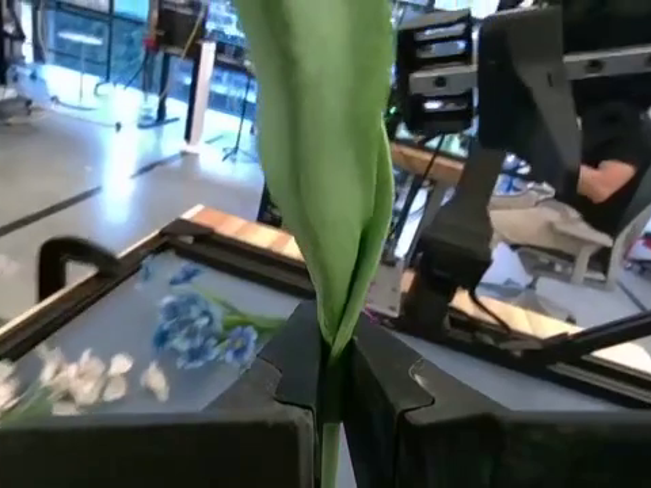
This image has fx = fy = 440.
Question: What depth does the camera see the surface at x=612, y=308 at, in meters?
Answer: About 2.88m

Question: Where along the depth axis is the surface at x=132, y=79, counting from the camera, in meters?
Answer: About 4.40m

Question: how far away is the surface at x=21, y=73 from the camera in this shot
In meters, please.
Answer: About 4.07m

